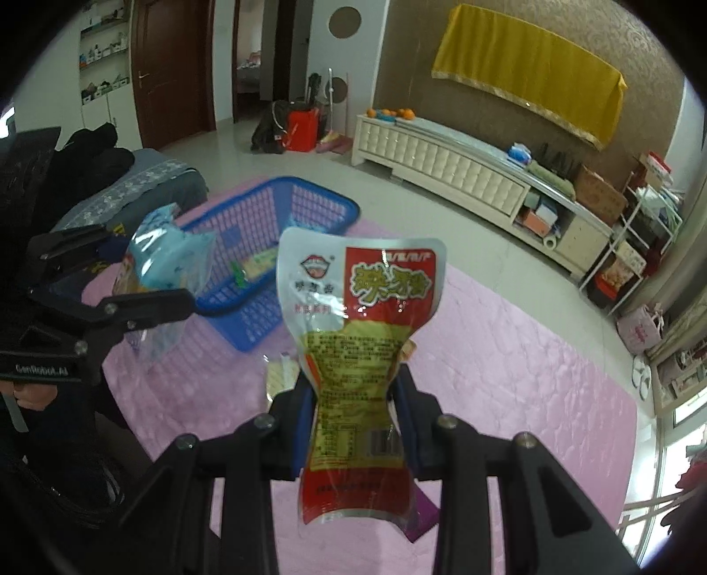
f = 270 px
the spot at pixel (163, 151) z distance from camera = 183.9 centimeters.
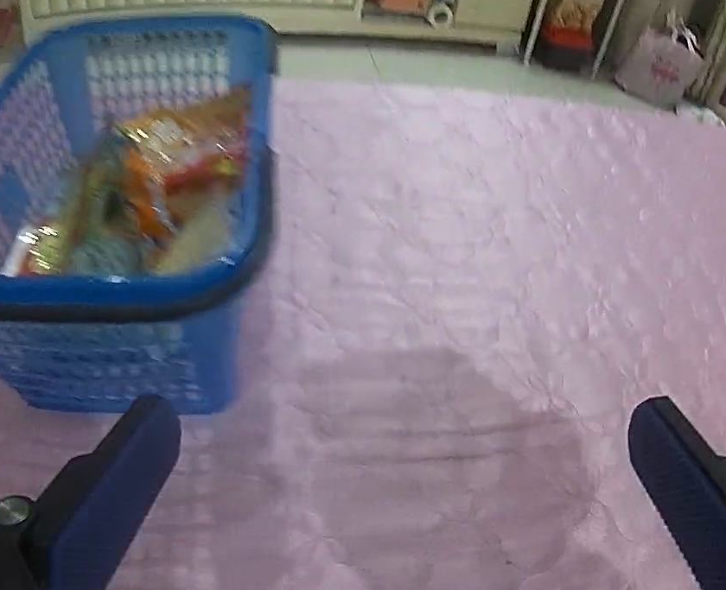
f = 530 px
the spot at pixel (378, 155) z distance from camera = 45.1 centimeters.
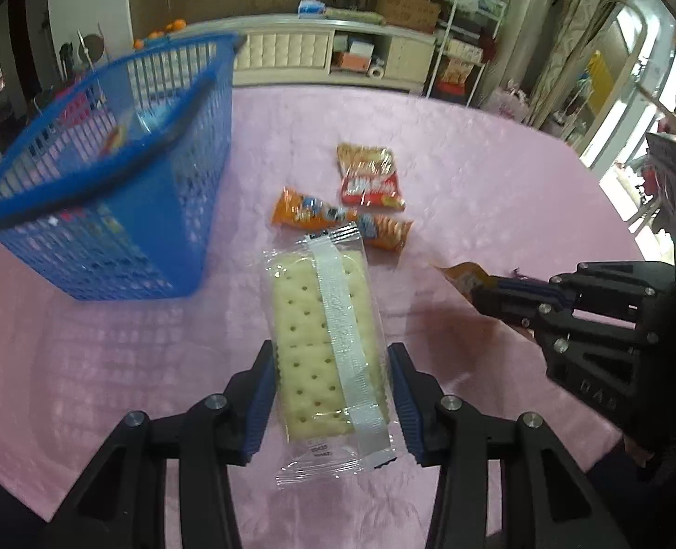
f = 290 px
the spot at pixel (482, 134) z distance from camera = 37.7 centimeters.
